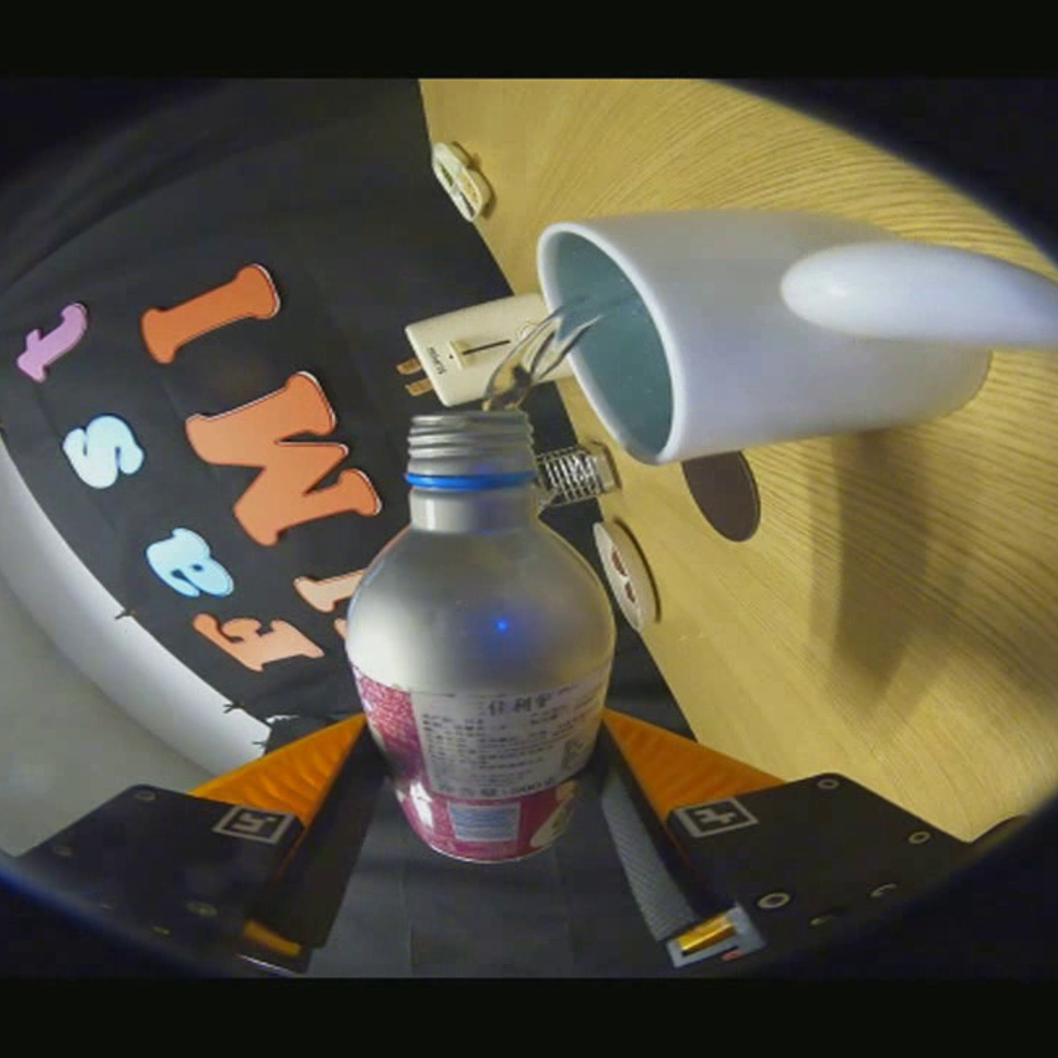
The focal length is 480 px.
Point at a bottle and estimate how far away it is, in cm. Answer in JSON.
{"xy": [478, 619], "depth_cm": 9.4}
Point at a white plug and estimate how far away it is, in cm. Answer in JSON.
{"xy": [465, 340], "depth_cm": 46.5}
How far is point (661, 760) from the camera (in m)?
0.104
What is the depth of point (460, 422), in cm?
9.7
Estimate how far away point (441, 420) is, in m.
0.098
